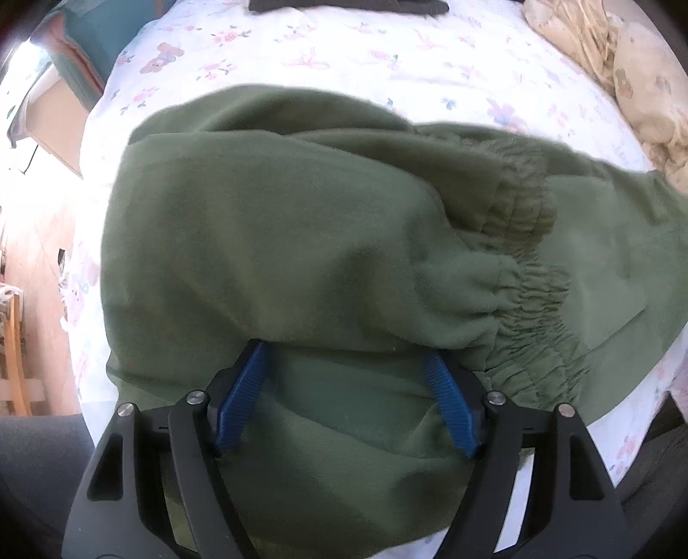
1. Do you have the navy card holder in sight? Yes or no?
no
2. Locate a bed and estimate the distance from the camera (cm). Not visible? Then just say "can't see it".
(344, 56), 20.7 centimeters
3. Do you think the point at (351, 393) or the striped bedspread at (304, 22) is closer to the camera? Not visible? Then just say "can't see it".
can't see it
